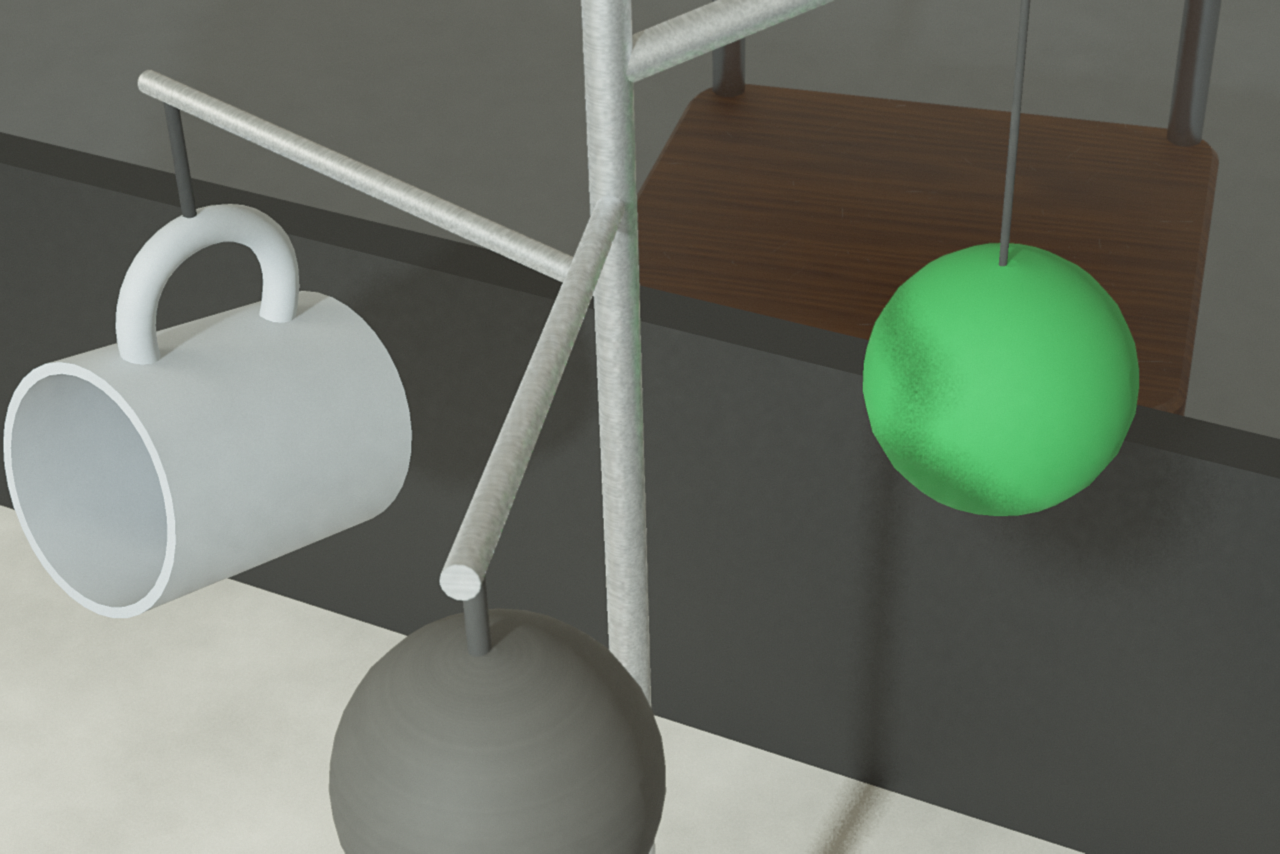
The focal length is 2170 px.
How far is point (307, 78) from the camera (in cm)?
290.4
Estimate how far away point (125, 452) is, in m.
0.616
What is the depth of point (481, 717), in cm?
33.3
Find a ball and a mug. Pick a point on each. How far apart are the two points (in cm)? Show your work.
Ball: pixel (1001, 380), depth ≈ 49.8 cm
Mug: pixel (218, 428), depth ≈ 56.0 cm
Offset across the image ≈ 19.2 cm
Depth offset = 56.0 - 49.8 = 6.2 cm
Distance = sqrt(offset across the image^2 + depth offset^2) = sqrt(19.2^2 + 6.2^2) = 20.2 cm
